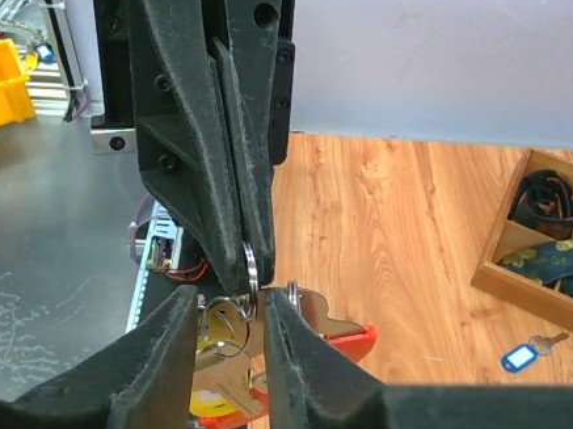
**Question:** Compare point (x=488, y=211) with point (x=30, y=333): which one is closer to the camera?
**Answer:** Should be point (x=30, y=333).

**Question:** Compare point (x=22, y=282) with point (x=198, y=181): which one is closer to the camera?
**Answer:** Should be point (x=198, y=181).

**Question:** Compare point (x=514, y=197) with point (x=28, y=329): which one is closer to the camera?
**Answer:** Should be point (x=28, y=329).

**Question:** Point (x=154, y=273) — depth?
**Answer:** Point (x=154, y=273) sits about 25.2 inches away.

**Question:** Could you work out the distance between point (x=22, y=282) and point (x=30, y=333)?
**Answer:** Around 3.0 inches, point to point.

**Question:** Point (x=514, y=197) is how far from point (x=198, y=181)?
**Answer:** It's about 24.9 inches.

